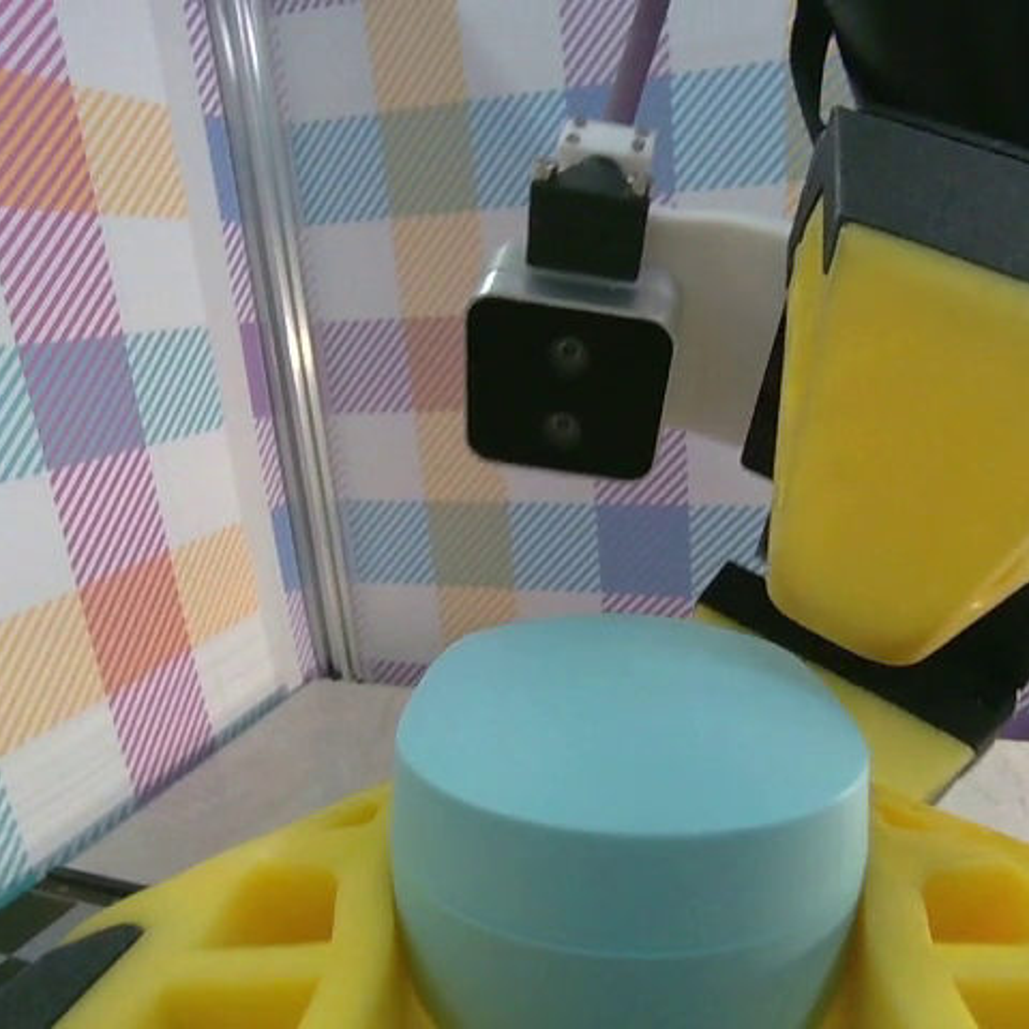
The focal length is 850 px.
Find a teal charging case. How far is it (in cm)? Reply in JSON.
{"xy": [631, 794], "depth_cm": 5.6}
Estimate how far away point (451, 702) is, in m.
0.07
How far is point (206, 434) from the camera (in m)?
0.73
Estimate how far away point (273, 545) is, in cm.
82.1
